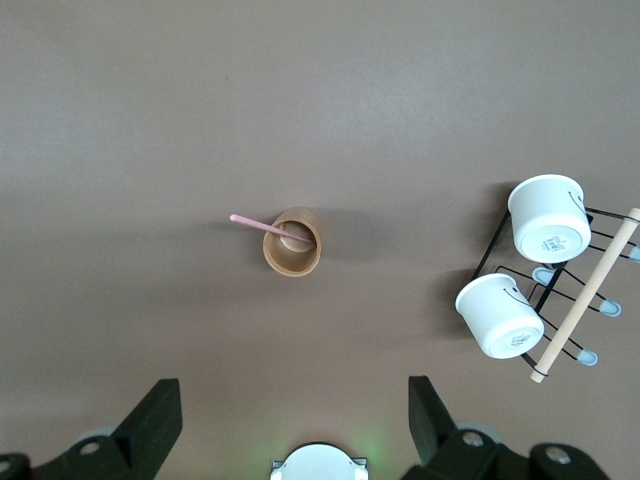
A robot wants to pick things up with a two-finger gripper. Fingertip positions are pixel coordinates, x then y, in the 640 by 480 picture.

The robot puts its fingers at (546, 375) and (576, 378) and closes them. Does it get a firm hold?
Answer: No

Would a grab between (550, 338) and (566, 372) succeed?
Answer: No

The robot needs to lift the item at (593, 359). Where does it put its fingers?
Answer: [[564, 358], [586, 337]]

